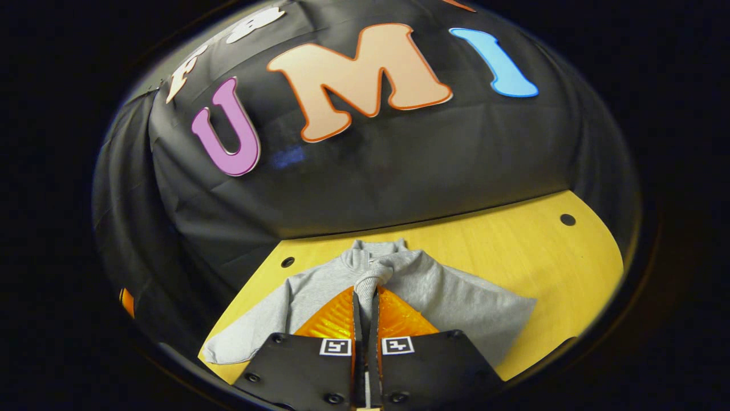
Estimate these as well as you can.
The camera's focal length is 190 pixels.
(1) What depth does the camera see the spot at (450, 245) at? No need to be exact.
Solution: around 40 cm
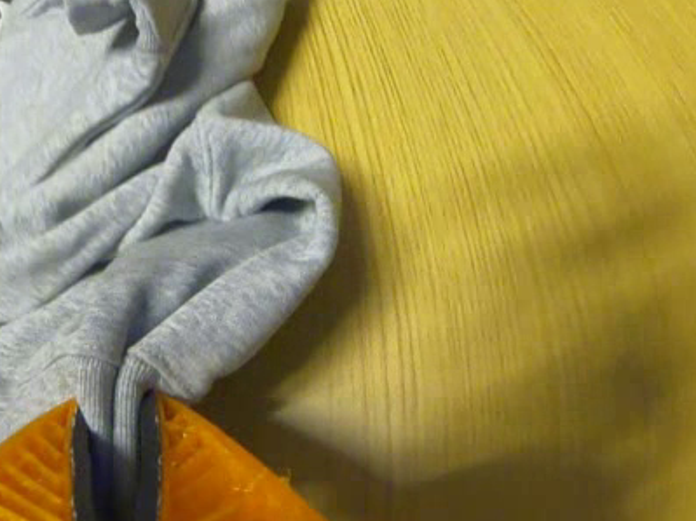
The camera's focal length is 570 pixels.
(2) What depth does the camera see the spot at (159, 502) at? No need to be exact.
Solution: around 9 cm
